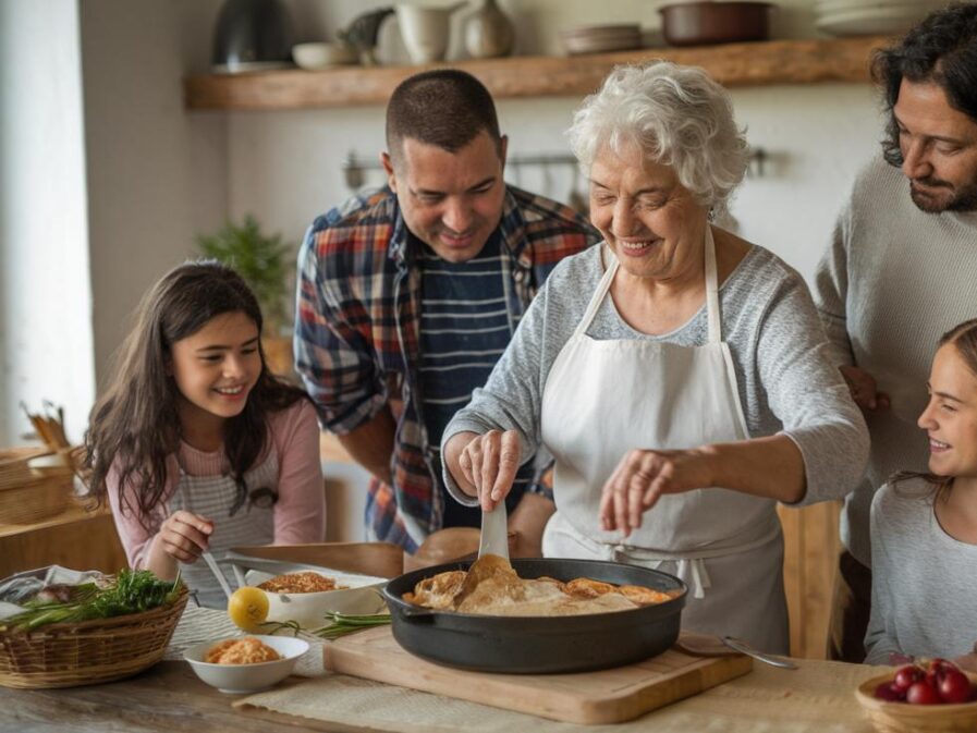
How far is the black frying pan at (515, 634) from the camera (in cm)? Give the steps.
Edges: (384, 600), (686, 600)
Physical size ~ 37.6 cm
Size in the image = 686 - 384 = 302 px
Focal length ~ 1360 px
Depth = focal length * physical size / size in the image = 1360 * 37.6 / 302 = 169.3 cm
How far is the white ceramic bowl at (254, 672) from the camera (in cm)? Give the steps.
Edges: (185, 661), (310, 645)
Physical size ~ 16.3 cm
Size in the image = sqrt((310 - 185)**2 + (661 - 645)**2) = 126 px
Depth = focal length * physical size / size in the image = 1360 * 16.3 / 126 = 175.9 cm
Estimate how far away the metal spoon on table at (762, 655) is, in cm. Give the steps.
Edges: (721, 640), (797, 668)
Physical size ~ 10.6 cm
Size in the image = sqrt((797 - 721)**2 + (668 - 640)**2) = 81 px
Depth = focal length * physical size / size in the image = 1360 * 10.6 / 81 = 178.0 cm
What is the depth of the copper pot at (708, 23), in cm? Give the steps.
Edges: (660, 25), (770, 19)
Physical size ~ 33.2 cm
Size in the image = sqrt((770 - 660)**2 + (25 - 19)**2) = 110 px
Depth = focal length * physical size / size in the image = 1360 * 33.2 / 110 = 410.5 cm
